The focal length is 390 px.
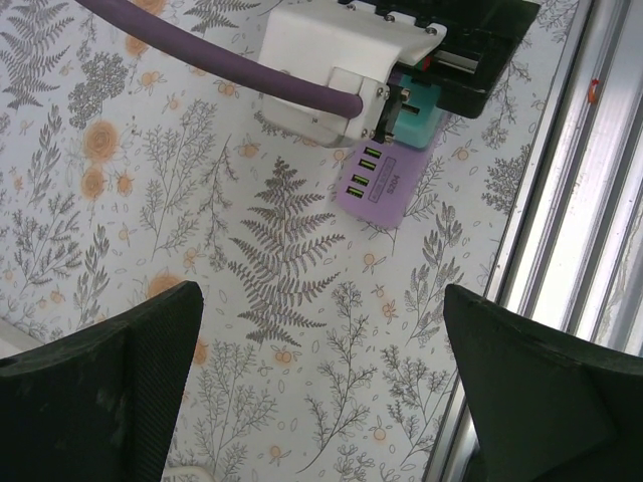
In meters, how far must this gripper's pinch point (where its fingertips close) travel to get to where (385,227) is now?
0.145

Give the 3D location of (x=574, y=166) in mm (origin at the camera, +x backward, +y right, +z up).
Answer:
(-280, 184, 54)

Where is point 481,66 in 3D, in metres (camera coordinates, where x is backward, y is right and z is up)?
(-0.179, 0.075, 0.080)

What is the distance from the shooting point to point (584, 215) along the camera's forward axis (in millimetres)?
276

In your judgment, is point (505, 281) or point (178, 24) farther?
point (178, 24)

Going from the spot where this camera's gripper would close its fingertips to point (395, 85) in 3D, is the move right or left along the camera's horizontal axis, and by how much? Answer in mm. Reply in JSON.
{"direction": "right", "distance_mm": 30}

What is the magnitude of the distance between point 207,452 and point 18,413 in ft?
1.065

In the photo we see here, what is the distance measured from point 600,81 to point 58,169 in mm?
486

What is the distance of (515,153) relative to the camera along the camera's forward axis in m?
0.290

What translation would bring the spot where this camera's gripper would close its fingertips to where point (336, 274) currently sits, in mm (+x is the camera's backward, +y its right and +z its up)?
(-171, 14, -8)

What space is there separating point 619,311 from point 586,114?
0.140 meters

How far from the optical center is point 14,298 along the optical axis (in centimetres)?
40.8

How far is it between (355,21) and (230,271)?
0.778 feet

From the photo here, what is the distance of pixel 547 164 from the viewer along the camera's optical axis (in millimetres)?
285

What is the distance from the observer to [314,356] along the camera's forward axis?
32.1 centimetres

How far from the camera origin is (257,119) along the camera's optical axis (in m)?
0.346

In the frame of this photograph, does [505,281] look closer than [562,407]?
No

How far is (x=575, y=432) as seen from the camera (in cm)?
7.0

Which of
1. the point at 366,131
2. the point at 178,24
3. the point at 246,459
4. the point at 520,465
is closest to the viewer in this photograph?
the point at 520,465

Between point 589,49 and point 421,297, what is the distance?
217mm

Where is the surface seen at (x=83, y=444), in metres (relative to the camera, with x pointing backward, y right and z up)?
(-0.078, -0.047, -0.041)

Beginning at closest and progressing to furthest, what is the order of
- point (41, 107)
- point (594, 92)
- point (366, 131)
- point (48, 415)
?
point (48, 415)
point (366, 131)
point (594, 92)
point (41, 107)

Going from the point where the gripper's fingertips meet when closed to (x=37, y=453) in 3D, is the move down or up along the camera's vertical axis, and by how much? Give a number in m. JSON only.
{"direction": "down", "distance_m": 0.018}

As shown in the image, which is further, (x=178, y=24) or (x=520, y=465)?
(x=178, y=24)

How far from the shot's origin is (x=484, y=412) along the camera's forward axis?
11.0 cm

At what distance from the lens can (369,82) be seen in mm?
143

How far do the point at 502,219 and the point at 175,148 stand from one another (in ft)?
0.949
